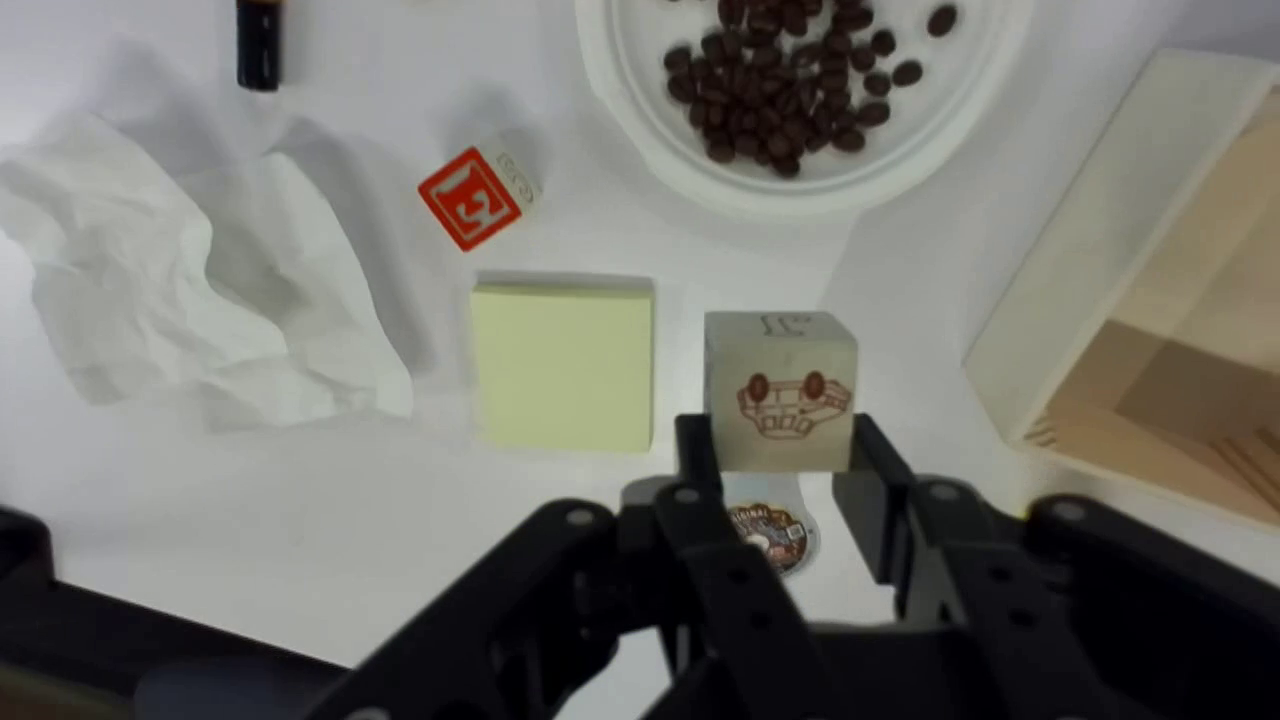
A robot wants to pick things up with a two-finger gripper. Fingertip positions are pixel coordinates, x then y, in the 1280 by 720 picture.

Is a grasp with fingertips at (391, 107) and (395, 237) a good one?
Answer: No

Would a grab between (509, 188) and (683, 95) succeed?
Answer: No

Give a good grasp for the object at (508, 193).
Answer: [[436, 110], [540, 253]]

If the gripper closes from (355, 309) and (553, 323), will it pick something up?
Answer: No

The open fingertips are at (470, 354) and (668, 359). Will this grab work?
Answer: Yes

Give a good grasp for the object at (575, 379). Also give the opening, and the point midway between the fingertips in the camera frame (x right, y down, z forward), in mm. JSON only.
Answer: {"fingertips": [[470, 361], [669, 372]], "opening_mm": 90, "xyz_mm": [-34, 1, 326]}

